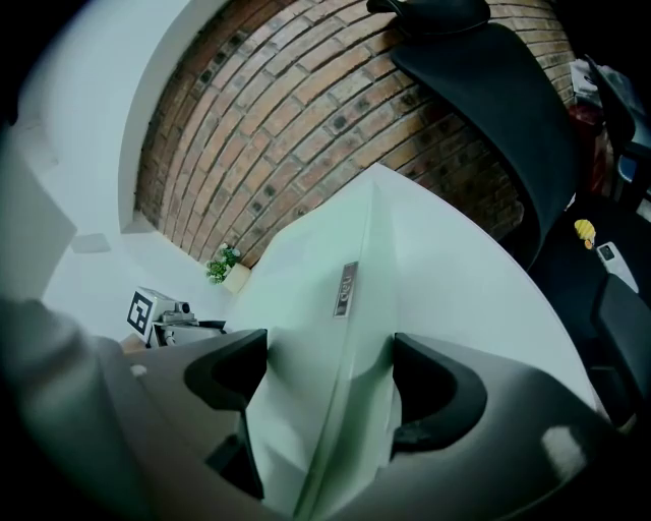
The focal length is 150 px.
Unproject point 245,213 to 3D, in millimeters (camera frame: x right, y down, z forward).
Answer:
(-297, -159, 503)

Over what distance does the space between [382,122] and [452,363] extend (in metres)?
0.50

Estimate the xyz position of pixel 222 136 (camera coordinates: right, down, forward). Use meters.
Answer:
(-0.318, -0.362, 0.336)

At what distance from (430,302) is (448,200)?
540 mm

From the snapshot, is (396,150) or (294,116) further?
(396,150)

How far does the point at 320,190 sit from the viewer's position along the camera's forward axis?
45.4cm

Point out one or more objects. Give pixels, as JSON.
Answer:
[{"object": "small logo plate", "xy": [346, 289]}]

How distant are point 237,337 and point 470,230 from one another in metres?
0.19

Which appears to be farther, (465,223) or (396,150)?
(396,150)

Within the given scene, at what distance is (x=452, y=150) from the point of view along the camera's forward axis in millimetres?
337

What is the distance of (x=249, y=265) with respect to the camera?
66.6 centimetres

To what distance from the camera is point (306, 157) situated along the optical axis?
39.0cm

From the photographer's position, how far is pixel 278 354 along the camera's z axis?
0.08 m

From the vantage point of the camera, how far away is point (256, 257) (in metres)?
0.64

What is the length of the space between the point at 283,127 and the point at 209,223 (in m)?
0.46

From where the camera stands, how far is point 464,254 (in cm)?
10.7

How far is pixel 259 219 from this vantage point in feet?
1.70

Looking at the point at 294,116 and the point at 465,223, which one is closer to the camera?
the point at 465,223
